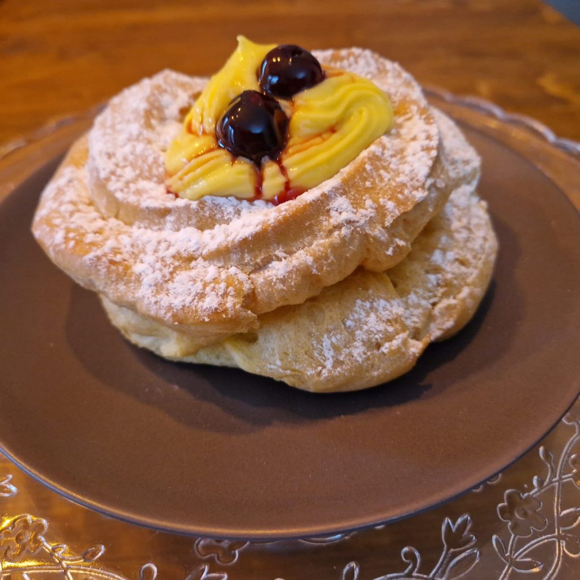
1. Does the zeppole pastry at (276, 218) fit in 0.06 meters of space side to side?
no
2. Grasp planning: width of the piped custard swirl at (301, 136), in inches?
2.2 inches
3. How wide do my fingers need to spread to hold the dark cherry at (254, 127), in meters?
0.017 meters
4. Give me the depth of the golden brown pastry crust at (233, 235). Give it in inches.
7.4 inches
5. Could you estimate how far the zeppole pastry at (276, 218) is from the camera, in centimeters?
18.7 centimeters
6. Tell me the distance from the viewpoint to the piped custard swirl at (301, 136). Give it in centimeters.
19.8 centimeters
